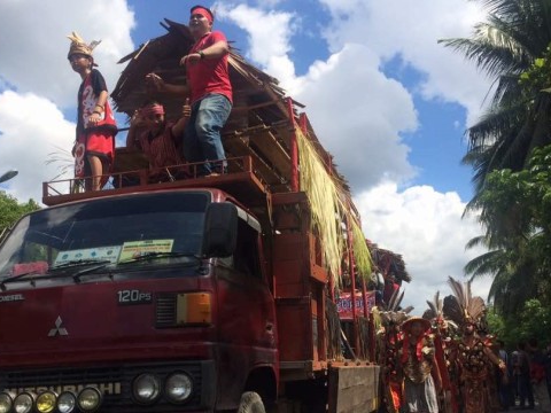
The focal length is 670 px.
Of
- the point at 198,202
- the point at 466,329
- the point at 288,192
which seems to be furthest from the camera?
the point at 466,329

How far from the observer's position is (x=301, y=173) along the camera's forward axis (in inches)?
239

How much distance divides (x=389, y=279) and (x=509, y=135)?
937cm

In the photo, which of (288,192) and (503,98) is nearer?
(288,192)

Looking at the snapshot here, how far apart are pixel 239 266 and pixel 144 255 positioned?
2.37ft

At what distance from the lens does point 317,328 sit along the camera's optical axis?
571cm

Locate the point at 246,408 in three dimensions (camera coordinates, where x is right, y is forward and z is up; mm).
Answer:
(-185, 4246, -1278)

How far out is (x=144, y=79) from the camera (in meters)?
7.11

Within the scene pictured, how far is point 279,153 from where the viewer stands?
21.4 ft

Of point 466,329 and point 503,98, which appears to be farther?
point 503,98

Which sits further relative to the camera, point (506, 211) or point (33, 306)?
point (506, 211)

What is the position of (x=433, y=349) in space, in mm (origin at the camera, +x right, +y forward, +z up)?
(1940, 8419, -1761)

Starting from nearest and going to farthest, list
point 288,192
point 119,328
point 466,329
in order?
point 119,328
point 288,192
point 466,329

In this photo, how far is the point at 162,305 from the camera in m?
3.86

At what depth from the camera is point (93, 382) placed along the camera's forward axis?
3810 mm

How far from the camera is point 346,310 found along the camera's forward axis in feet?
25.6

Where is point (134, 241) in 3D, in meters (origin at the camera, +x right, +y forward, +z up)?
(-0.92, 4.34, -0.23)

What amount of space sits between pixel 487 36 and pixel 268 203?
17097 millimetres

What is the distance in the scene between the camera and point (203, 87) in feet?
19.6

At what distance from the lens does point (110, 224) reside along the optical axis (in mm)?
4556

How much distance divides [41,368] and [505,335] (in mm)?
21060

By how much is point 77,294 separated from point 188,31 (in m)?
3.64

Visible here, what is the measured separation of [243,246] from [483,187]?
52.6 feet
